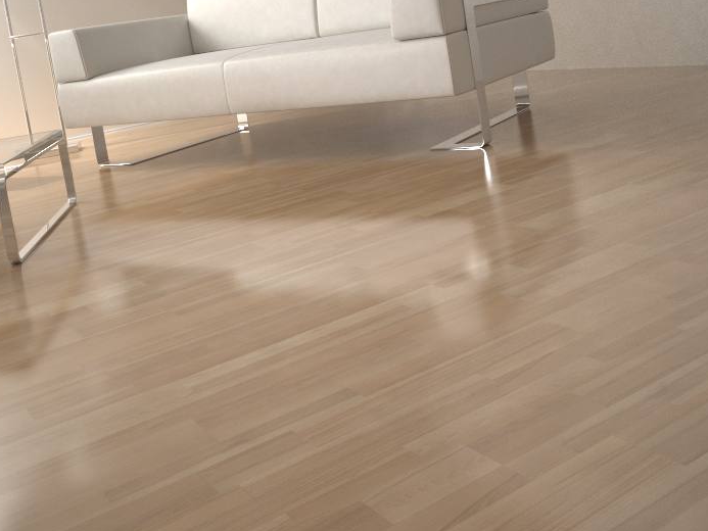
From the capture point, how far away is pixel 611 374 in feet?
3.80

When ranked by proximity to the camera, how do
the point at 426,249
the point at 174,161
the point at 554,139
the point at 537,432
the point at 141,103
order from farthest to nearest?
the point at 174,161
the point at 141,103
the point at 554,139
the point at 426,249
the point at 537,432

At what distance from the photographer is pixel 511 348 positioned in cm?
128

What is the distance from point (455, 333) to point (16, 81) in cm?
413

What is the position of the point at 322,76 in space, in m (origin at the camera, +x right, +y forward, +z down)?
(-0.10, 2.85, -0.61)

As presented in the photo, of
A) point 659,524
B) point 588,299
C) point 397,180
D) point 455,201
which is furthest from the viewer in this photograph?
point 397,180

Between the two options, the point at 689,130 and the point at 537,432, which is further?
the point at 689,130

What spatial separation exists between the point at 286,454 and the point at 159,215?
1570mm

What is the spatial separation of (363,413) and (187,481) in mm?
225

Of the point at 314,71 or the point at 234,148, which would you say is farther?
the point at 234,148

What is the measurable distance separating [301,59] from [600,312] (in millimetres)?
1773

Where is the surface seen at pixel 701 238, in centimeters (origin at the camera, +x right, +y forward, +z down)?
(62, 160, -5)

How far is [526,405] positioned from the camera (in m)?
1.12

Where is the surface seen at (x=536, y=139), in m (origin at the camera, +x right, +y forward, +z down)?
(0.57, 2.78, -0.39)

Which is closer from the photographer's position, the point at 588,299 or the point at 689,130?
the point at 588,299

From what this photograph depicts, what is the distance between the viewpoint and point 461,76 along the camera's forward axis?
8.69 feet

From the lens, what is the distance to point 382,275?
1.70m

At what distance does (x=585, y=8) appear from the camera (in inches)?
171

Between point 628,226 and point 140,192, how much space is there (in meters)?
1.77

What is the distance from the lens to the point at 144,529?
1.01 metres

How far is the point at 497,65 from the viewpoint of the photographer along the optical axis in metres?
2.86

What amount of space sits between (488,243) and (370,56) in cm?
114

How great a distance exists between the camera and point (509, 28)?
2.95 meters
